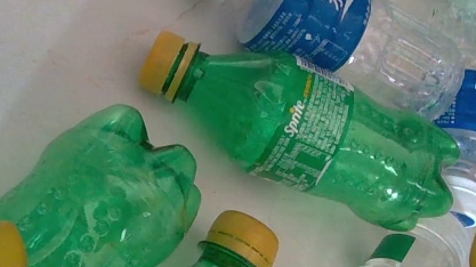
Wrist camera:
If we cropped this photo down to only its right half, would the green Sprite bottle @ column 330, row 135 still be in it?
Answer: yes
In image terms, which way, right or left, should the gripper shift to go from the green Sprite bottle @ column 330, row 135 over to the crushed green bottle @ column 91, row 203?
Answer: left
From the camera's view, which side of the gripper is the crushed green bottle @ column 91, row 203 on, right or left?
Answer: left
